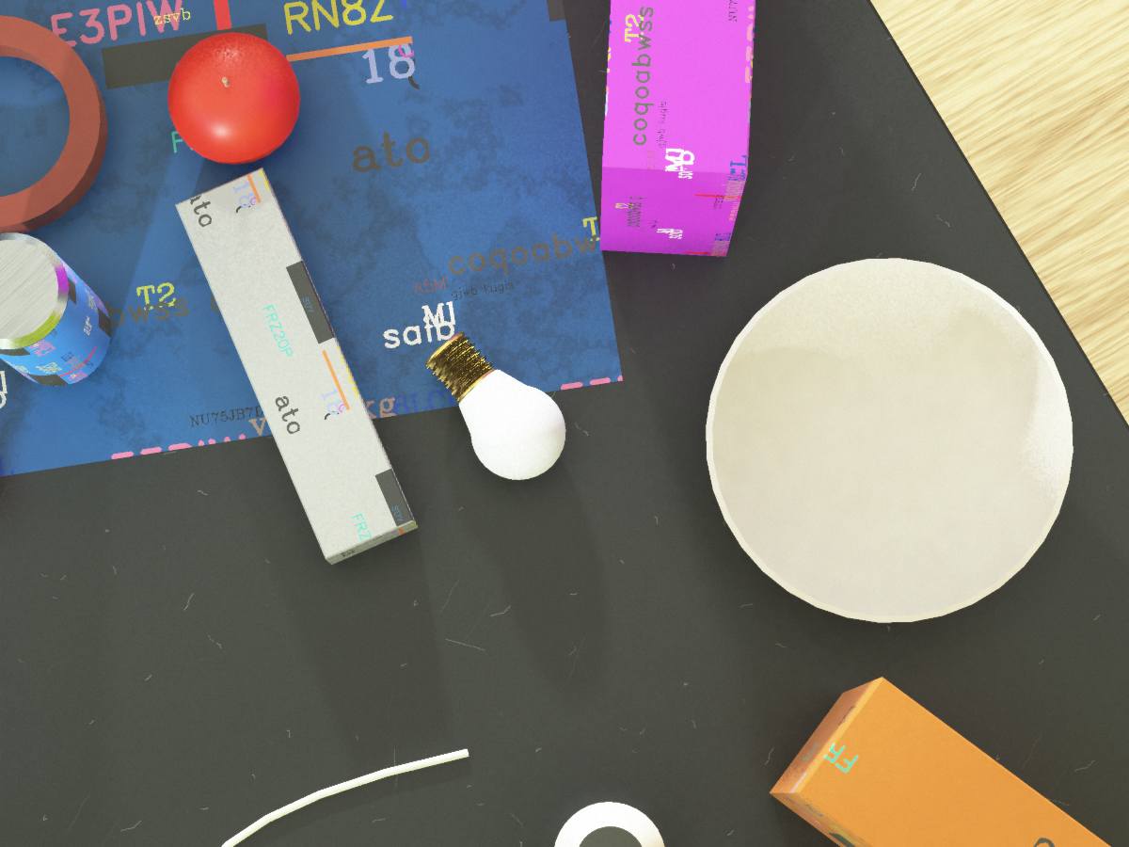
**the depth at the can at 48,314? Reply in plain English.**
Relative to the camera, the can at 48,314 sits at a depth of 1.39 metres.

**distance camera the bowl at 889,440
Reply in plain English.**
The camera's distance to the bowl at 889,440 comes out to 1.51 metres.

**What's the camera depth reading for the spot at pixel 732,440? Reply in plain English.**
The spot at pixel 732,440 has a depth from the camera of 1.48 metres.

**How far off is the can at 48,314 from the spot at pixel 732,440? Reply in plain English.**
Taking depth into account, the spot at pixel 732,440 and the can at 48,314 are 0.33 metres apart.

